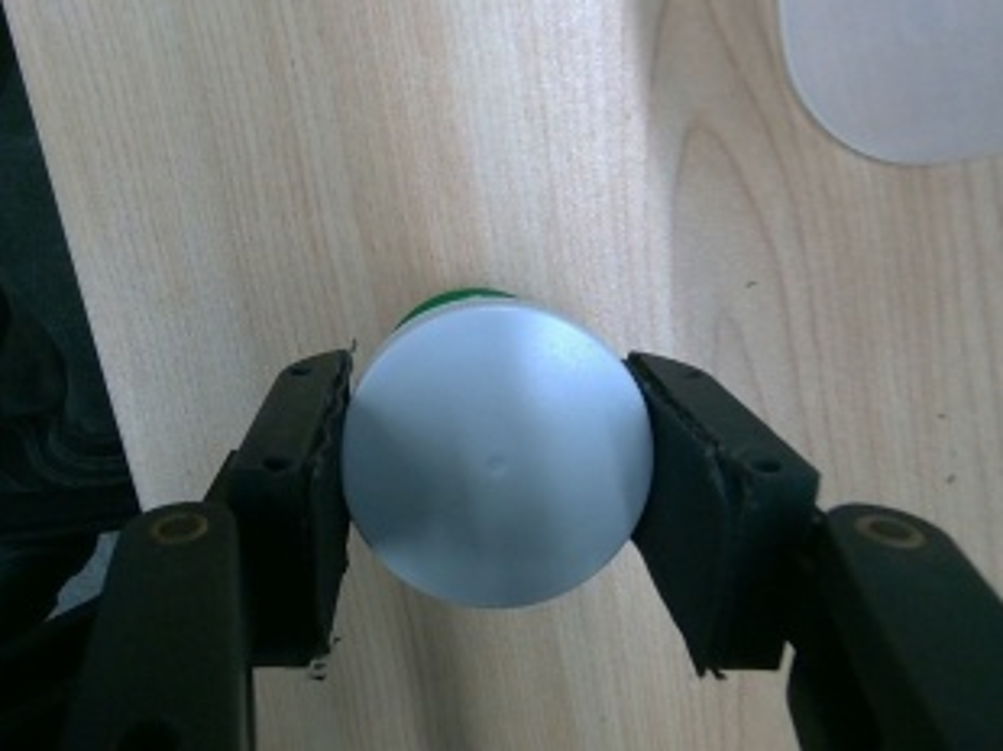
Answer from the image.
<question>Before I do anything, I need to know how wide the silver-topped can is.
A) 38 millimeters
B) 14 millimeters
C) 23 millimeters
D) 63 millimeters</question>
<answer>A</answer>
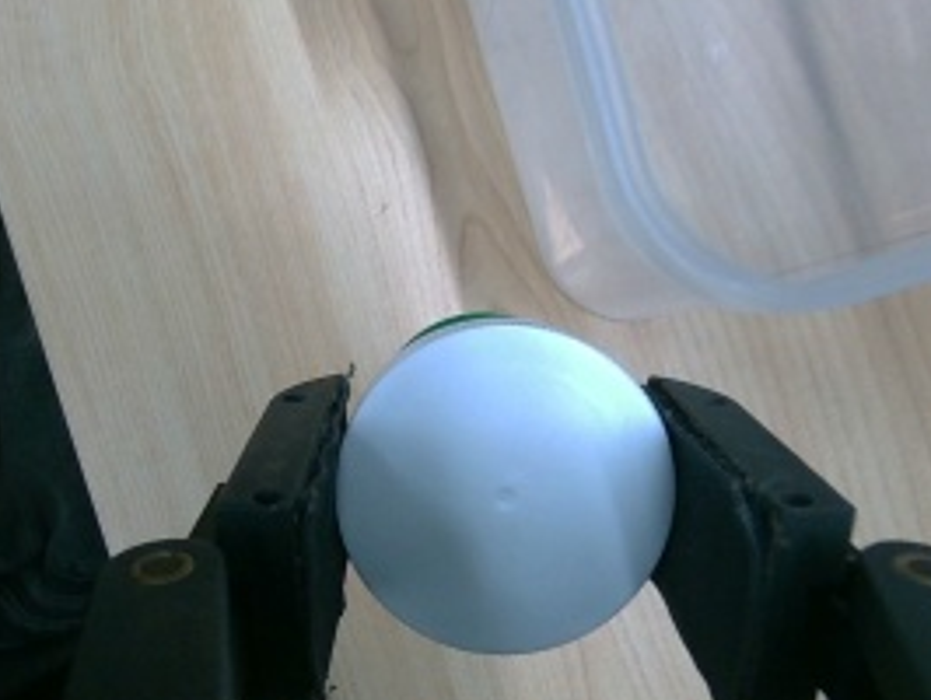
<question>Before I do anything, I need to know how wide the smooth white round cap is.
A) 39 millimeters
B) 18 millimeters
C) 85 millimeters
D) 186 millimeters</question>
<answer>A</answer>
